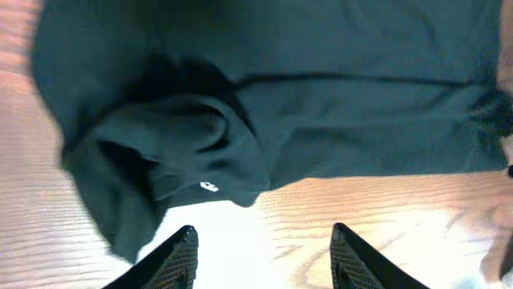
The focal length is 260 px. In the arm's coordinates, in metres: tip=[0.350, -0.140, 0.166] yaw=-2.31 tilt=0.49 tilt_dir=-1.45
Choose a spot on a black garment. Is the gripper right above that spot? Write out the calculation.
Black garment: at (246, 95)
Where the gripper would land: (203, 168)
Error right in the picture ≈ 0.048 m
Error up in the picture ≈ 0.068 m
Picture right, in the arm's axes = (cos(yaw), sin(yaw)) = (cos(-2.31), sin(-2.31)) = (-0.674, -0.739)
Picture up, in the arm's axes = (-sin(yaw), cos(yaw)) = (0.739, -0.674)
Move = error right × picture right + error up × picture up = 0.048 × (-0.674, -0.739) + 0.068 × (0.739, -0.674) = (0.018, -0.081) m
New position = tip + move = (0.350, -0.140) + (0.018, -0.081) = (0.368, -0.221) m
Distance to move = √(0.018² + (-0.081)²) = 0.083 m
Lined up (within 0.02 m)? 0.083 ≥ 0.02, so no
